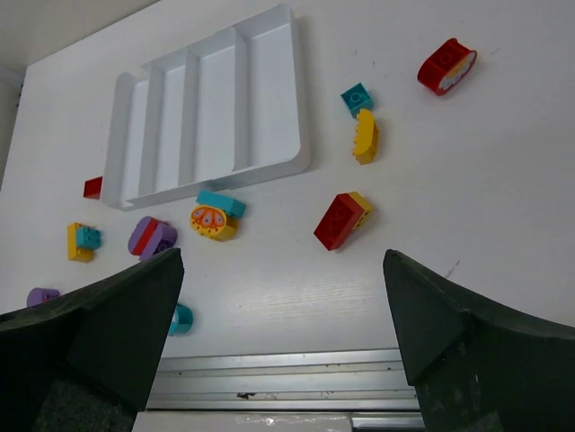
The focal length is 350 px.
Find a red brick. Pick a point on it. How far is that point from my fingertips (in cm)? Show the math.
Where the fingertips would meet: pixel (281, 258), depth ≈ 14.9 cm
Red brick: pixel (340, 220), depth ≈ 41.2 cm
Forward = object depth − fingertip depth = 41.2 − 14.9 = 26.3 cm
Right of the fingertips ≈ 5.9 cm
Down from the fingertips ≈ -1.0 cm
Distance = √(forward² + right² + down²) = √(26.3² + 5.9² + (-1.0)²) = 27.0 cm
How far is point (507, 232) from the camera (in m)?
0.370
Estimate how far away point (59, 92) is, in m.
0.783
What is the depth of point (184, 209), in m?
0.549
